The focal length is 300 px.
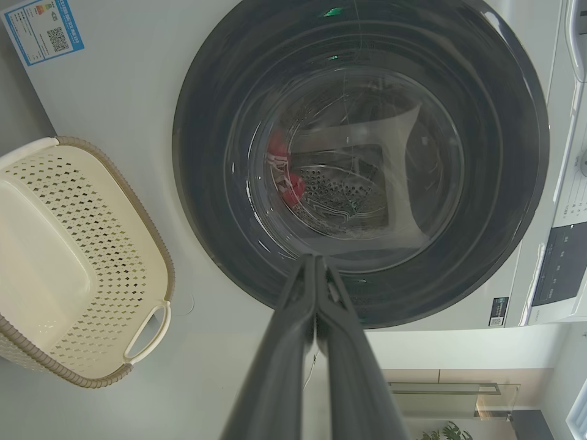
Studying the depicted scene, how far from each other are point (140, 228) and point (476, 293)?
1.624ft

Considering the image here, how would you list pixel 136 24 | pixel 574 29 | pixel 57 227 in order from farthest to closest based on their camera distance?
pixel 57 227 > pixel 136 24 > pixel 574 29

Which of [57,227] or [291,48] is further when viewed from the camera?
[57,227]

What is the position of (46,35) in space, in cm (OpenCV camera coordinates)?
(-28.5, -21.3, 34.6)

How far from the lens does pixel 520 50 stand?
0.256 meters

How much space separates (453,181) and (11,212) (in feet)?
1.815

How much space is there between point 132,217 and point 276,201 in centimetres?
19.7

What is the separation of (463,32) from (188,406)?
0.888m

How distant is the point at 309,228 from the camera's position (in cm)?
46.9

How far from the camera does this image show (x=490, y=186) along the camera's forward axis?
0.323 meters

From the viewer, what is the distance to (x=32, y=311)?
404mm

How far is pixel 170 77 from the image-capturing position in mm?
351

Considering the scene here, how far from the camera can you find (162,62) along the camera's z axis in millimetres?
343

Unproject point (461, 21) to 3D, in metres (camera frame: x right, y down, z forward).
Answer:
(0.157, -0.188, 0.260)

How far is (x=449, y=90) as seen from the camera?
311 millimetres

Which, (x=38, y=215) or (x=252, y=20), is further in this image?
(x=38, y=215)

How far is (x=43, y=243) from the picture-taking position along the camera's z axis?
42.3 centimetres

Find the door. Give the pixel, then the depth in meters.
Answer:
[210, 201], 0.390 meters
